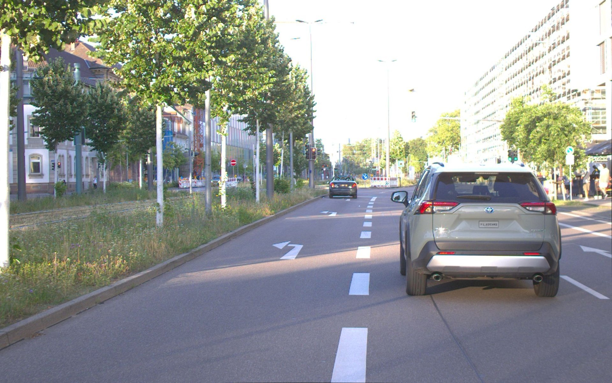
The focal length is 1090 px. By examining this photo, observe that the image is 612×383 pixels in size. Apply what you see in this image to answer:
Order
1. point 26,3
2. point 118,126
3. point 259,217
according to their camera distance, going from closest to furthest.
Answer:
1. point 26,3
2. point 259,217
3. point 118,126

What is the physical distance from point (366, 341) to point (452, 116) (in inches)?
2740

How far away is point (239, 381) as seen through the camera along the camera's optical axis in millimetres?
7928

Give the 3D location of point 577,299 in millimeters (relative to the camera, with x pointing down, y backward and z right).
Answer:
(1351, -13248, 3321)

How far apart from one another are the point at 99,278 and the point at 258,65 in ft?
64.7

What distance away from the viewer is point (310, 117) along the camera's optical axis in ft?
173

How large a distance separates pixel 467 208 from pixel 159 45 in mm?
12286

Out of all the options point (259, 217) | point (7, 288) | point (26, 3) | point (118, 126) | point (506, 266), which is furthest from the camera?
point (118, 126)

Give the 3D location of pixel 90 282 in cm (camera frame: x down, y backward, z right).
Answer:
(118, -1364, -266)

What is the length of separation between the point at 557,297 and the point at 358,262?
6.01 meters

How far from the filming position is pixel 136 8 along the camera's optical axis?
22396 millimetres

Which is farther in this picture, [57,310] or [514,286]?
[514,286]

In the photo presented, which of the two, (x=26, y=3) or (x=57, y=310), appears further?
(x=26, y=3)

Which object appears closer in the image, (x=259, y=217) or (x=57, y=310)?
(x=57, y=310)

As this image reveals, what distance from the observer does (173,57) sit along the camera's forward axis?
77.8 ft

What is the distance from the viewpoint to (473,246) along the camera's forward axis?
476 inches

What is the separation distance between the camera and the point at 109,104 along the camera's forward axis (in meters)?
63.5

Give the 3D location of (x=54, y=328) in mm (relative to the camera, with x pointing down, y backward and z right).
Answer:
(1350, -10550, -2404)

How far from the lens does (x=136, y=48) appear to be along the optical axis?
880 inches

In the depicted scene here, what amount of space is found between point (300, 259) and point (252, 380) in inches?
434

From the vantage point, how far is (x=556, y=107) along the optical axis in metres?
55.3

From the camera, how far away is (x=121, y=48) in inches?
877

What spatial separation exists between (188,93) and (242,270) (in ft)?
23.8
